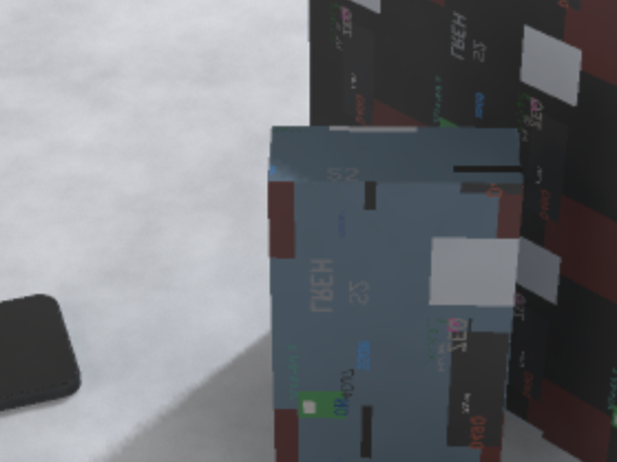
Prompt: At what distance from the camera does pixel (463, 233) appear? (Unit: centimetres) No need to be exact.
Response: 69 centimeters

Prompt: Which is the far one, pixel (91, 98) or the box at pixel (567, 29)?
Response: pixel (91, 98)

Prompt: I'd like the distance from the camera to pixel (337, 452). (Unit: centimetres) No need to be exact.
Response: 77 centimeters

Prompt: Compare the depth of pixel (246, 352) and pixel (326, 135). Which is farther?
Response: pixel (246, 352)

